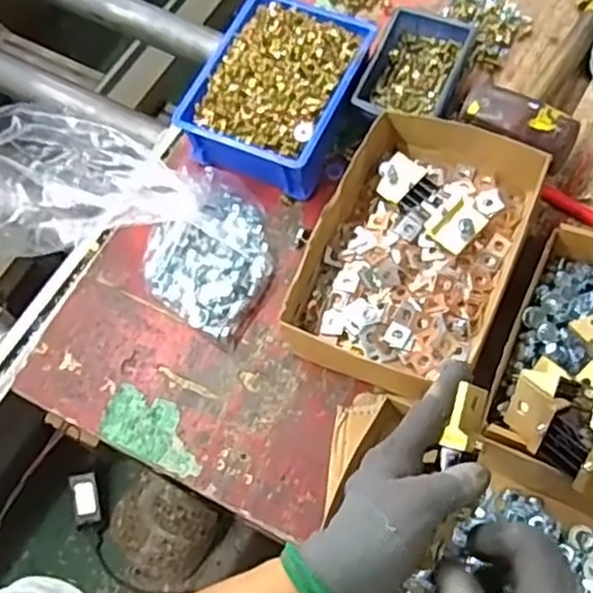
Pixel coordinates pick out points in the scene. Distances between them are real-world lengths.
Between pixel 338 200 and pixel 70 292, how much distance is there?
30.2 centimetres

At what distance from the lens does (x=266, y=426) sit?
2.124 feet

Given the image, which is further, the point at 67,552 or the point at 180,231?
the point at 67,552

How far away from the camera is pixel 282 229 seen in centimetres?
73.9

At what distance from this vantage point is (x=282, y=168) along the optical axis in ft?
2.35

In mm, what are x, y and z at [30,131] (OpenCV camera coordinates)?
(-264, -164, 749)

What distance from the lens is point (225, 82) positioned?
741 mm

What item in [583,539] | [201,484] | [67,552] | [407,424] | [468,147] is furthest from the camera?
[67,552]

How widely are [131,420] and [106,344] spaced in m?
0.08

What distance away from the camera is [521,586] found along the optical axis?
0.38m

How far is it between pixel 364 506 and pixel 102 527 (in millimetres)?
1126

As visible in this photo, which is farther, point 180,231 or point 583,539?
point 180,231

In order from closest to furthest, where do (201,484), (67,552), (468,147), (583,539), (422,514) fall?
(422,514) < (583,539) < (201,484) < (468,147) < (67,552)

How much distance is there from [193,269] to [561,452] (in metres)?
0.39

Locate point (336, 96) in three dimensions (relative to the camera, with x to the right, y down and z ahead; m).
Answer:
(0.044, -0.202, 0.727)

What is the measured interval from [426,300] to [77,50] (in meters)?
1.52

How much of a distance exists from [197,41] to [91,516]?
91.6 centimetres

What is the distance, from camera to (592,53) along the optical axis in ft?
2.50

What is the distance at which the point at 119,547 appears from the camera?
132.8 cm

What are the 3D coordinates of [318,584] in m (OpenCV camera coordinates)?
(0.013, 0.162, 0.381)

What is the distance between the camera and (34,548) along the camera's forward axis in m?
1.36

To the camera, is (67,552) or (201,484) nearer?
(201,484)

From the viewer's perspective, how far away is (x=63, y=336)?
71.5 cm
